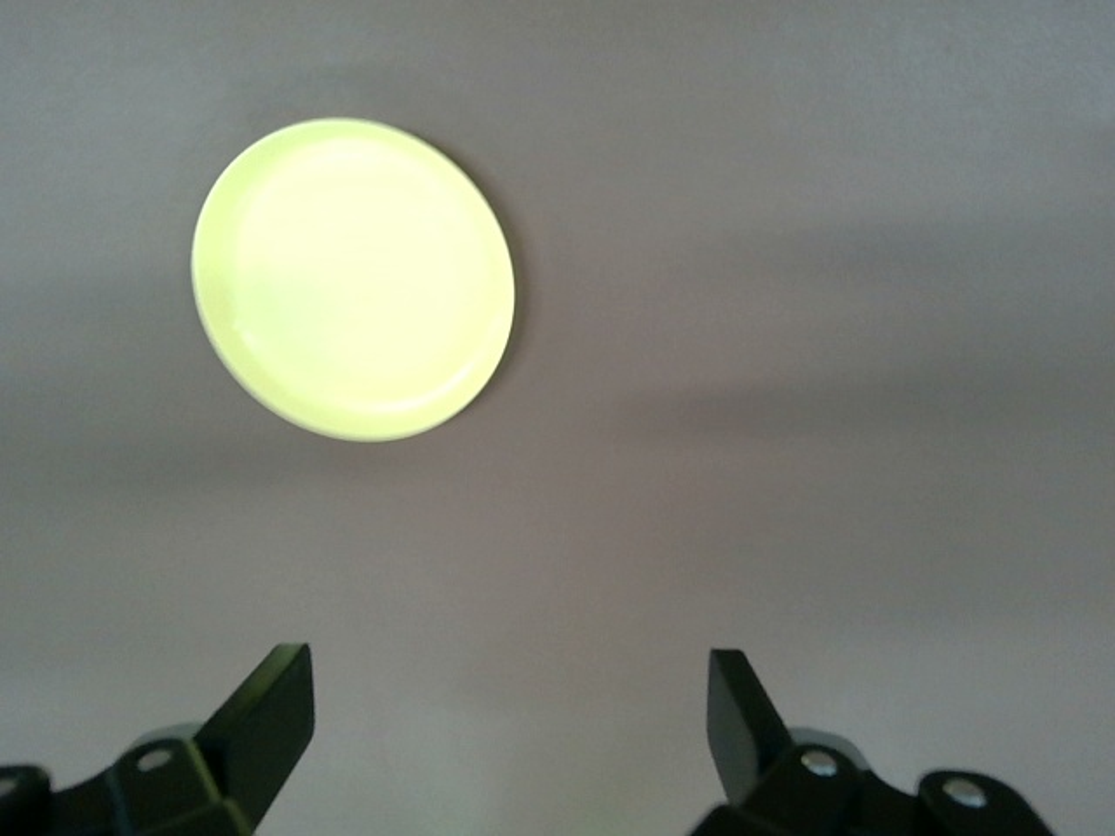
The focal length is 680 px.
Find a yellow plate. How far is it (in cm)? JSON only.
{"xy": [354, 279], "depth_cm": 40.0}
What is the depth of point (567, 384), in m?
0.43
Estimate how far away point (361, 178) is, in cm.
37.7
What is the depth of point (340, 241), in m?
0.39
